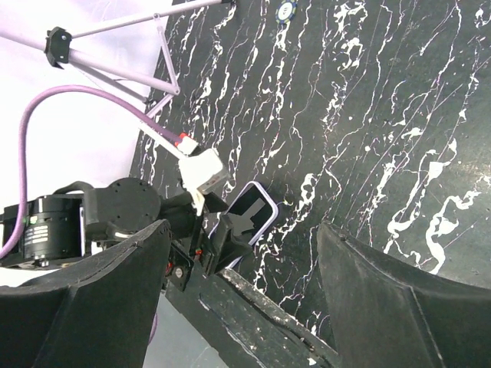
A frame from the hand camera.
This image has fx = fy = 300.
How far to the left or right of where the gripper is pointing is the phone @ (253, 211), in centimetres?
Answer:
right by 1.4 centimetres
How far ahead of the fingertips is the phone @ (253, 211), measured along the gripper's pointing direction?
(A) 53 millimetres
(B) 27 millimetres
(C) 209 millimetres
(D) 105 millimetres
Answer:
(C)
